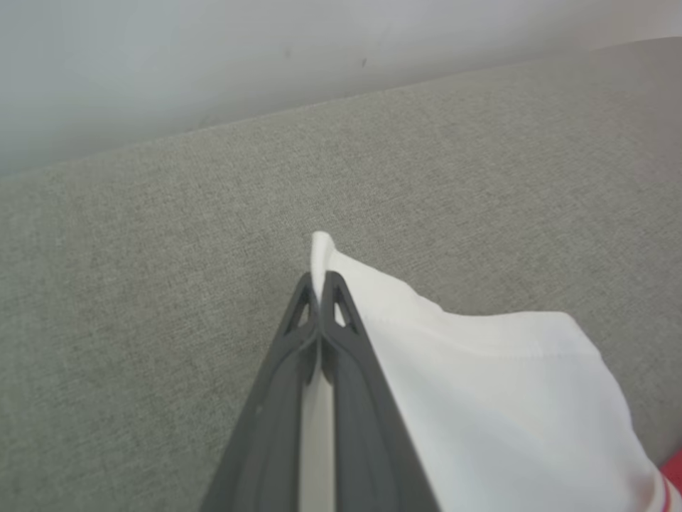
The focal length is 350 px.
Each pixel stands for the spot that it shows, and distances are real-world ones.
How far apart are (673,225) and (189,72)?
32.8 cm

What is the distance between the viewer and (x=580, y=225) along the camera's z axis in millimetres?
181

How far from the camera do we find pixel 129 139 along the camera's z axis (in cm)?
27.3

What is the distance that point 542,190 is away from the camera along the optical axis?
0.189 m

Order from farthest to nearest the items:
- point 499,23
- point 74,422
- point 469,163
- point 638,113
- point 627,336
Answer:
1. point 499,23
2. point 638,113
3. point 469,163
4. point 627,336
5. point 74,422

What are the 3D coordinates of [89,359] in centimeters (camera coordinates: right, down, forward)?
(-8.7, 3.6, 11.2)

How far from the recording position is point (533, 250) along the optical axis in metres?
0.167

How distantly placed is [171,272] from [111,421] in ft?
0.179

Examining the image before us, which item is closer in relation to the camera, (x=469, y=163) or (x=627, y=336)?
(x=627, y=336)

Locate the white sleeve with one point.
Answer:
(486, 385)

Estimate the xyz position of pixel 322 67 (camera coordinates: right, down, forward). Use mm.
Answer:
(-18, -171, 307)

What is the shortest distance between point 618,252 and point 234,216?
186 mm

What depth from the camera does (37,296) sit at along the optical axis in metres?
0.120

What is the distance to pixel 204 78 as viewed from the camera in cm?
26.1

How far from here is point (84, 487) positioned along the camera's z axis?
96 millimetres

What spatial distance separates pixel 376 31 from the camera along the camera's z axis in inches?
11.83

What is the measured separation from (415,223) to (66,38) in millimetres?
239

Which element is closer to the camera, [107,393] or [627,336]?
[107,393]
